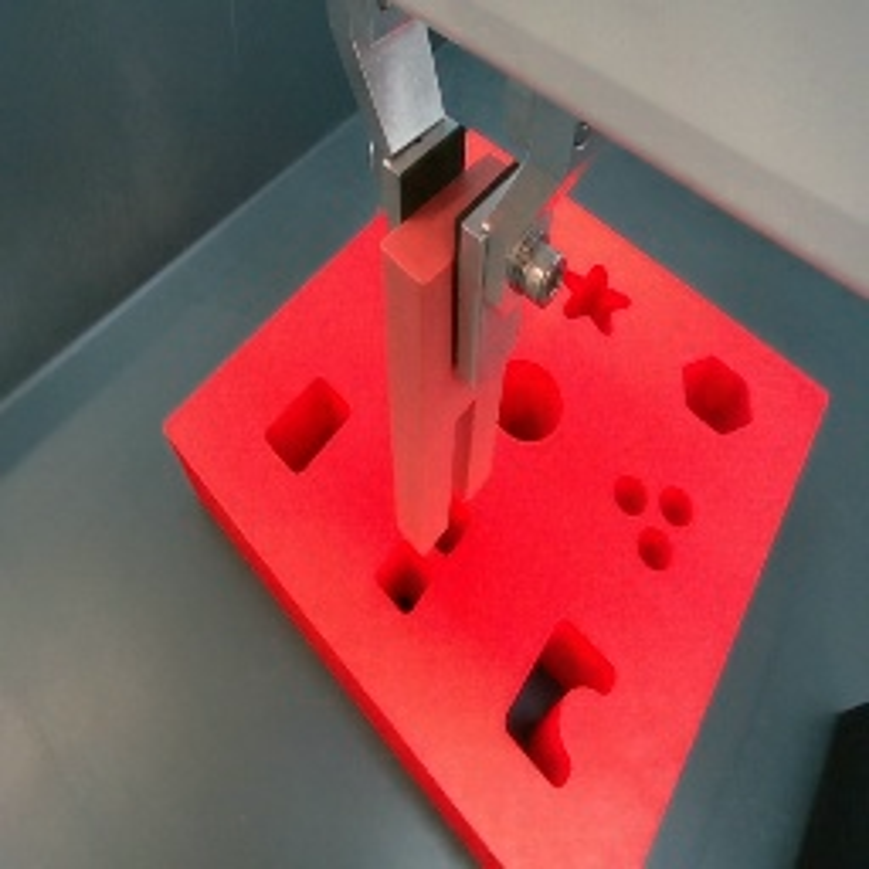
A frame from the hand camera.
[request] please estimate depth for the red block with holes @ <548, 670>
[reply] 24.3cm
